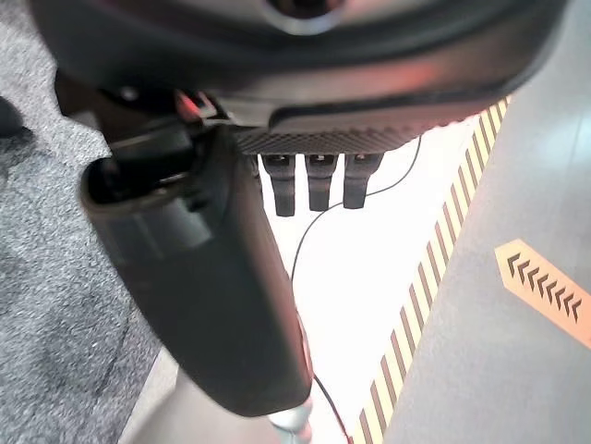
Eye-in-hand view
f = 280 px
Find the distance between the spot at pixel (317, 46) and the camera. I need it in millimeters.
Approx. 41 mm
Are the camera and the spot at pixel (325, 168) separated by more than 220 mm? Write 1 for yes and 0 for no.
0
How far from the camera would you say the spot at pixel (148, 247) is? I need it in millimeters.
Approx. 51 mm
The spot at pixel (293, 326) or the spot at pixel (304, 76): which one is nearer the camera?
The spot at pixel (304, 76)
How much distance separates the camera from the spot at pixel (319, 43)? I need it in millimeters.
Approx. 41 mm
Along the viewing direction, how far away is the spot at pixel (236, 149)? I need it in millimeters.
Approx. 64 mm
